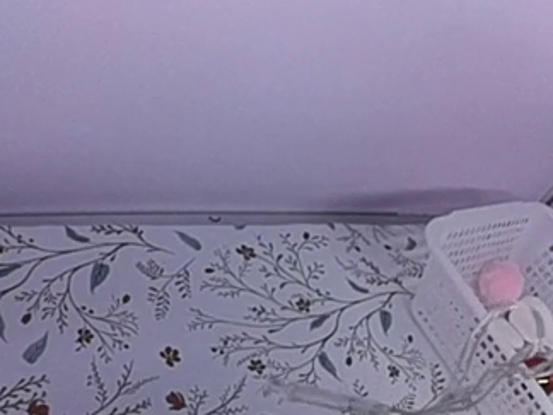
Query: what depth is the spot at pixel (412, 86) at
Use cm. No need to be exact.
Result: It's 57 centimeters away.
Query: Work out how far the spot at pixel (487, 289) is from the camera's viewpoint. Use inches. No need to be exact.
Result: It's roughly 25 inches from the lens.
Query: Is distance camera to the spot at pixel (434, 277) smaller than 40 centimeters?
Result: Nope
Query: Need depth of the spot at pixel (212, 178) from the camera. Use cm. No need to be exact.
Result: It's 57 centimeters away.
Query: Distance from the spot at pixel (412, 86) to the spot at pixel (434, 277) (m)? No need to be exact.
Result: They're about 0.19 meters apart.
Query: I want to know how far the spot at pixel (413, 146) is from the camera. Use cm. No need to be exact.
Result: Maybe 64 centimeters.
